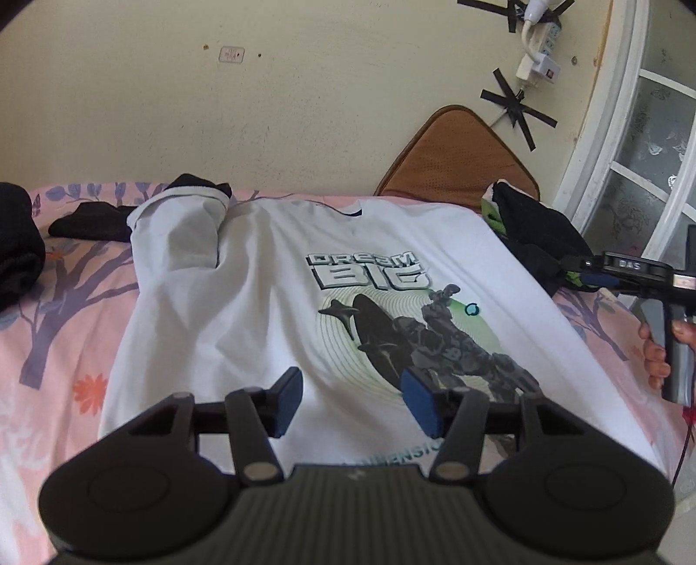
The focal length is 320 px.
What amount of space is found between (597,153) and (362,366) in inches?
30.94

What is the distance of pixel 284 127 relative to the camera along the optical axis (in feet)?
1.370

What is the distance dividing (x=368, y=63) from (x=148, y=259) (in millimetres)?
404

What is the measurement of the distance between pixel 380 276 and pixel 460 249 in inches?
4.89

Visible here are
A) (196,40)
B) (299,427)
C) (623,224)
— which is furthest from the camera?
(623,224)

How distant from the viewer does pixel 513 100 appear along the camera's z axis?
1.593 ft

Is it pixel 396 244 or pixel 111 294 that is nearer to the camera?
pixel 111 294

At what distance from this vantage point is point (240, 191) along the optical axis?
17.60 inches

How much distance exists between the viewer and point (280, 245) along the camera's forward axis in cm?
30.8

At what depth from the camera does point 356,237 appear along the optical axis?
379 millimetres

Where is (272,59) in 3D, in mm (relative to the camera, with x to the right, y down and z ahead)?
(-115, -323, 346)

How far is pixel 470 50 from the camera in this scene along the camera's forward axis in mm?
406

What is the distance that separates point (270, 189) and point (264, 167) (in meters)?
0.037

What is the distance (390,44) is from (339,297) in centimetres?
39.7

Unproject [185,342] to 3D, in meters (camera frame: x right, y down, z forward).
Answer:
(-0.113, 0.032, 0.191)

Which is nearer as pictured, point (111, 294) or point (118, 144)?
point (111, 294)

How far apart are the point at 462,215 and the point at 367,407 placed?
32.1cm

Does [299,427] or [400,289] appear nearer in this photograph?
[299,427]

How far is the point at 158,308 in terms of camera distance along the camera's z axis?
7.48 inches

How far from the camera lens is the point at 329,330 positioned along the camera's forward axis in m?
0.242

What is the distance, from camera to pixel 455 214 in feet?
1.390

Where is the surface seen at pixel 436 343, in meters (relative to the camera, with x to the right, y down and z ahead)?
(0.067, 0.041, 0.261)

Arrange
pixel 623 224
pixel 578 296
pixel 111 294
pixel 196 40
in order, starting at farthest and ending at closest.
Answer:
pixel 623 224 → pixel 578 296 → pixel 196 40 → pixel 111 294
